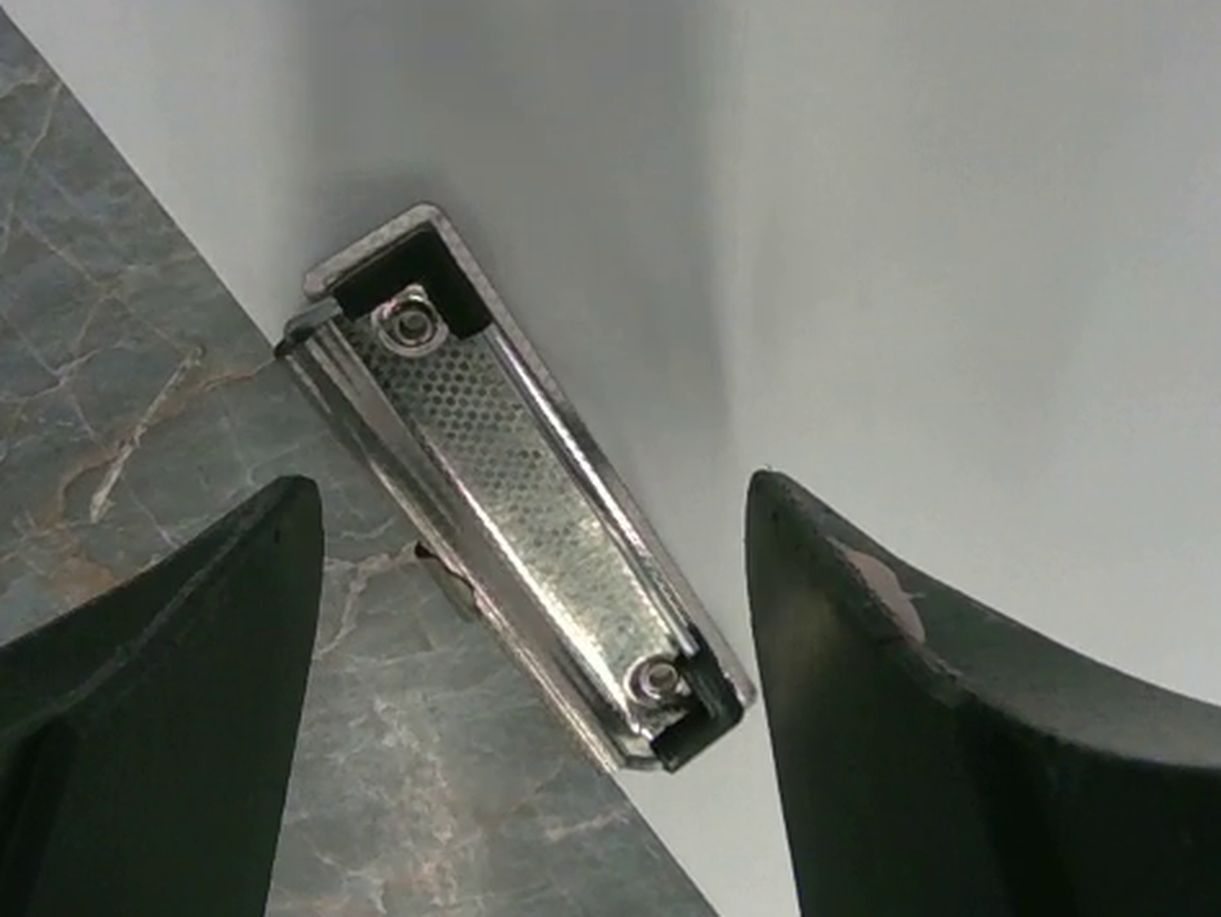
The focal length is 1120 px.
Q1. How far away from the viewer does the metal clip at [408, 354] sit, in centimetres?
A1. The camera sees the metal clip at [408, 354] at a depth of 15.2 centimetres.

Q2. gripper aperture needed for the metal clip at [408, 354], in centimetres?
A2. The metal clip at [408, 354] measures 3.0 centimetres across.

